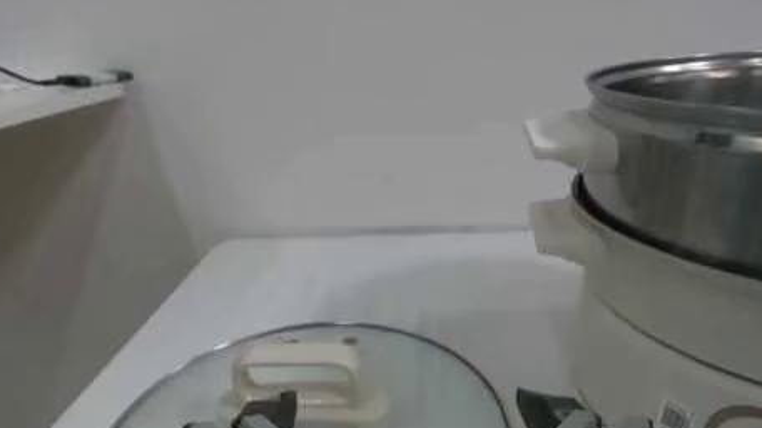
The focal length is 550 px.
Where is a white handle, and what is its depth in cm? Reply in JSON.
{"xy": [568, 137], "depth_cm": 31.3}
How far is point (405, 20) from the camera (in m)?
0.614
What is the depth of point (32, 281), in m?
0.798
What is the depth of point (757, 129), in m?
0.227
